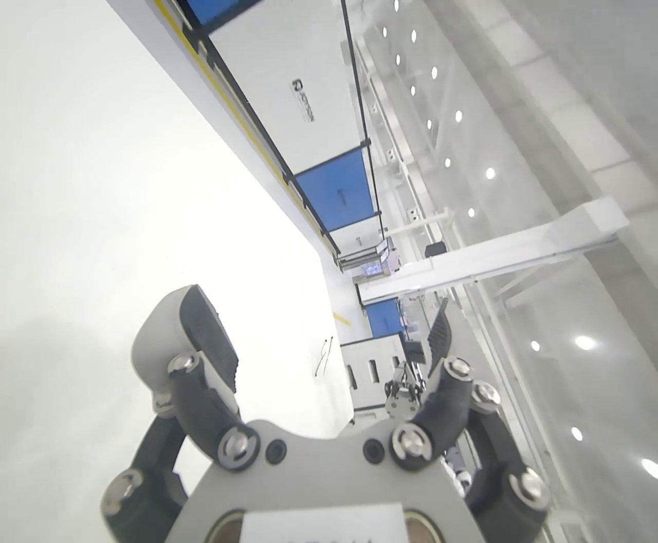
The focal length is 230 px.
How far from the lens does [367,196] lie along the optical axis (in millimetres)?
2428

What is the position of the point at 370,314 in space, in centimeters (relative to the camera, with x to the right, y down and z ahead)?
(74.5, 57.1, 363.7)

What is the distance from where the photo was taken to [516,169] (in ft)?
11.16

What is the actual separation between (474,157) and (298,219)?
361.3 centimetres

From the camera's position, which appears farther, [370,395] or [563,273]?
[563,273]

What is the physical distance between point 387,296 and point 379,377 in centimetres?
250.5

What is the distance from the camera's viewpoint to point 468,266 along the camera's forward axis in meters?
3.17

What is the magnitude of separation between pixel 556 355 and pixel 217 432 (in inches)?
177.12

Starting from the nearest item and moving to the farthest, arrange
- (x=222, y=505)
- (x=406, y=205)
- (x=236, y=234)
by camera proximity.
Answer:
(x=222, y=505) < (x=236, y=234) < (x=406, y=205)

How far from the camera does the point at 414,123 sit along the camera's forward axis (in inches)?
186.86

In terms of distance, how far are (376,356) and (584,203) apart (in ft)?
12.23

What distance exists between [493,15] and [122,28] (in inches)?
197.54

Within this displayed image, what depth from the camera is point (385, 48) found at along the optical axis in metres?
4.61

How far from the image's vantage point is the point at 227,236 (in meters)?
0.33

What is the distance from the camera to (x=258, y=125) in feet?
5.35

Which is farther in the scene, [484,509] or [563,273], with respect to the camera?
[563,273]

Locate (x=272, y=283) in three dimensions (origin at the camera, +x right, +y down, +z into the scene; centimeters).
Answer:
(-10.2, 0.8, 44.5)

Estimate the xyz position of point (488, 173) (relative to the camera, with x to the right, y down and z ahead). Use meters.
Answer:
(2.730, -1.772, 3.811)

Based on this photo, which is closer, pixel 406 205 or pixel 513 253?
pixel 513 253

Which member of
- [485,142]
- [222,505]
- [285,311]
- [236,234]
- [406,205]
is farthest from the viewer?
[406,205]

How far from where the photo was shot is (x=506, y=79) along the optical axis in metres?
3.09

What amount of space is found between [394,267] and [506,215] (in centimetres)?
194.4

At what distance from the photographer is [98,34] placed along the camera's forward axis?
0.20 m
